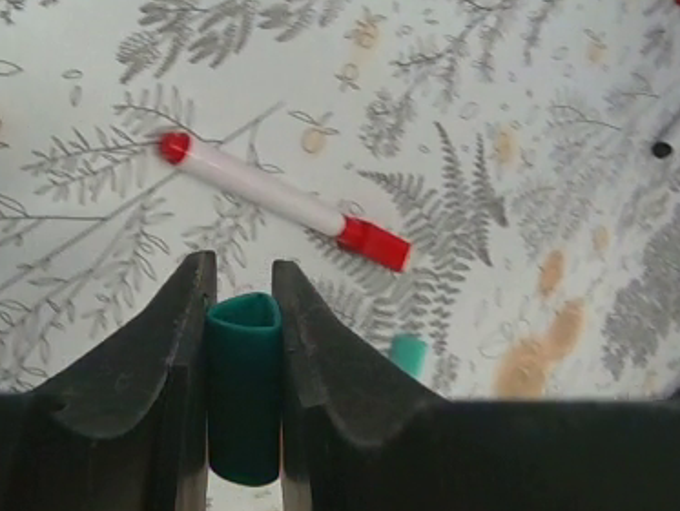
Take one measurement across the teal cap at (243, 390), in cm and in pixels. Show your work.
True size: about 3.1 cm
Edge pixels: (243, 296), (243, 484)
Size in the image = 484 - 296 = 188 px
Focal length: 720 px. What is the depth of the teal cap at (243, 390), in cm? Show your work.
Distance = focal length * true size / size in the image = 720 * 3.1 / 188 = 11.9 cm
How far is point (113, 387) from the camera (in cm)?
8.0
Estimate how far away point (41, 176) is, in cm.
18.6
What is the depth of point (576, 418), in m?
0.033
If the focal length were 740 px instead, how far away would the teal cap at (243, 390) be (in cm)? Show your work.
Distance = focal length * true size / size in the image = 740 * 3.1 / 188 = 12.2 cm
